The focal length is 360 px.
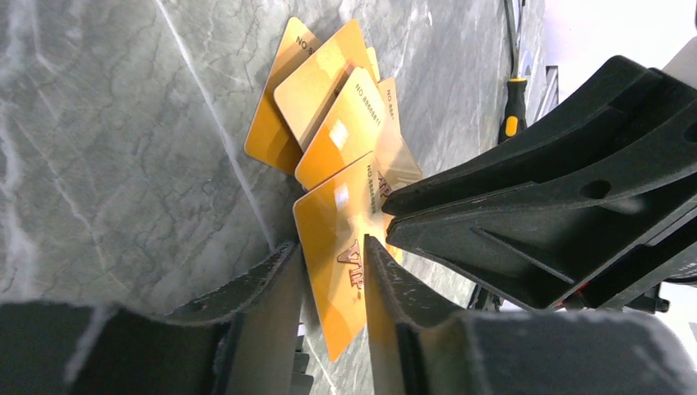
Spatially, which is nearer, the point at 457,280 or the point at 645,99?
the point at 645,99

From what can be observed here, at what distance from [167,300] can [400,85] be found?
6.04 inches

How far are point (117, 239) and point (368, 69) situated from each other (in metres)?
0.11

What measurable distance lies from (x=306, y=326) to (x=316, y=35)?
5.05 inches

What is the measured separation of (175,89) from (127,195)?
33 millimetres

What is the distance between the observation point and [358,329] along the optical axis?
0.19 meters

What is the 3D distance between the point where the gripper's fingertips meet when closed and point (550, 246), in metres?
0.10

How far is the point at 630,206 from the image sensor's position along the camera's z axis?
0.13m

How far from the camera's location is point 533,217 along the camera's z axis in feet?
0.48

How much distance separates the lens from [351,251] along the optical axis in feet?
0.54

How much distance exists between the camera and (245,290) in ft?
0.28

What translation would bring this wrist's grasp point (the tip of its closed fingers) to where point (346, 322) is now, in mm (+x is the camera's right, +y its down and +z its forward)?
(6, 43, 27)

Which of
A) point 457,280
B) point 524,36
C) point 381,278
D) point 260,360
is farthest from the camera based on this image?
point 524,36

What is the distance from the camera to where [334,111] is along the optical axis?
0.14m

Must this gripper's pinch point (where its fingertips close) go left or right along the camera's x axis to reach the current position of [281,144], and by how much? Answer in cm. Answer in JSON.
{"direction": "left", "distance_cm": 1.9}

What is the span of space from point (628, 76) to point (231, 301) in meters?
0.17

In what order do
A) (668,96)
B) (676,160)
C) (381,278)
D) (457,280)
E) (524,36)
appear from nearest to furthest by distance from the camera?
1. (381,278)
2. (676,160)
3. (668,96)
4. (457,280)
5. (524,36)

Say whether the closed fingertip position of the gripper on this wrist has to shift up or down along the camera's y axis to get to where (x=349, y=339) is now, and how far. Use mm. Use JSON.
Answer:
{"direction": "down", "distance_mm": 54}

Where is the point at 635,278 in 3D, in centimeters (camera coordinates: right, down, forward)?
(11.9, 3.2, 14.4)

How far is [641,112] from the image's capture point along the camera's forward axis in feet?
0.47

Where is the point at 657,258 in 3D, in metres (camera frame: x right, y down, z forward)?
(0.123, 0.023, 0.139)

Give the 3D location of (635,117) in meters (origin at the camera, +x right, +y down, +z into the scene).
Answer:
(0.117, -0.034, 0.143)

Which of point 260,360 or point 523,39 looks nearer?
point 260,360

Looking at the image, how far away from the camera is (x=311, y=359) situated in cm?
17.6

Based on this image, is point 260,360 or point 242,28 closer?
point 260,360

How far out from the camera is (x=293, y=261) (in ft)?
0.37
